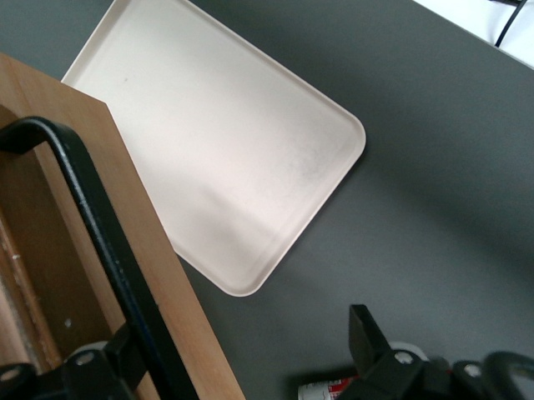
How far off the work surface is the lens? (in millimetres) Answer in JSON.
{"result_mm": 408}
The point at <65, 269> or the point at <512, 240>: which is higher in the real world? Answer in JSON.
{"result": "point at <65, 269>"}
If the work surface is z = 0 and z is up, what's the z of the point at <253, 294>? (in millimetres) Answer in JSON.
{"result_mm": 0}
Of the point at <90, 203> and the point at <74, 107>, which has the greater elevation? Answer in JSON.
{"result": "point at <90, 203>"}
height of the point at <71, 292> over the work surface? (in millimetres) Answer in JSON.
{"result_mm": 282}
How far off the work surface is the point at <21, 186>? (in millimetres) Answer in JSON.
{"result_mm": 285}
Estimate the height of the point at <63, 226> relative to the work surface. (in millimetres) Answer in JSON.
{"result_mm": 272}
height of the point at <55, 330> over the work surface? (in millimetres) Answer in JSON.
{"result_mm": 296}
